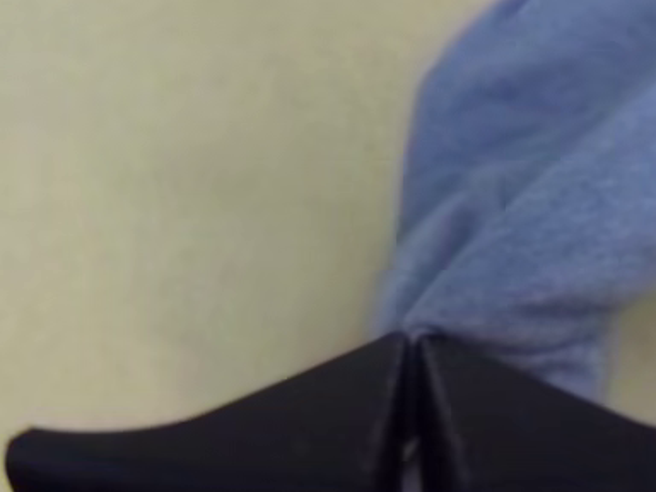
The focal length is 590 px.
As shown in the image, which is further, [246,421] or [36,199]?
[36,199]

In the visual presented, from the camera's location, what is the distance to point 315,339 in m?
0.24

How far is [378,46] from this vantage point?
0.881ft

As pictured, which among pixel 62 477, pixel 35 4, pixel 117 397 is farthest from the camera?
pixel 35 4

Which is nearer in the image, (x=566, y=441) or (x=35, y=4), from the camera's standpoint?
(x=566, y=441)

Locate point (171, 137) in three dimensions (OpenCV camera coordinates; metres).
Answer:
(-0.074, -0.049, 0.267)

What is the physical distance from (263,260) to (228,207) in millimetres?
29

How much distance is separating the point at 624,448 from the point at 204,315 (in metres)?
0.21

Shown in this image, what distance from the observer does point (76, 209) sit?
10.40 inches

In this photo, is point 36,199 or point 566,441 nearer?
point 566,441

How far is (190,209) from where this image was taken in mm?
258

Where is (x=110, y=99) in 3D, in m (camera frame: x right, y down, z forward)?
(-0.111, -0.071, 0.276)

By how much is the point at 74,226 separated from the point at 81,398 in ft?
0.26

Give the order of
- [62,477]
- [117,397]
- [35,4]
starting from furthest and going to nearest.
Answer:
[35,4], [117,397], [62,477]

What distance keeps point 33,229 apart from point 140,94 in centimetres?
8.5

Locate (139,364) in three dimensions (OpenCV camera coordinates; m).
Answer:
(-0.083, 0.052, 0.244)

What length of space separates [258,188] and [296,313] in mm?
57

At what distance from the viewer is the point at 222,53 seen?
0.28 m

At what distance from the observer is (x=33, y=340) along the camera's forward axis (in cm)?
25.1

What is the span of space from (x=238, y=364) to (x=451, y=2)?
0.20 m

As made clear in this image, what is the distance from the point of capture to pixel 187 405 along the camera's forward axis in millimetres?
238

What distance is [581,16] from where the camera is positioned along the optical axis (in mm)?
246

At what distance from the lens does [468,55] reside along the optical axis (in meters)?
0.26
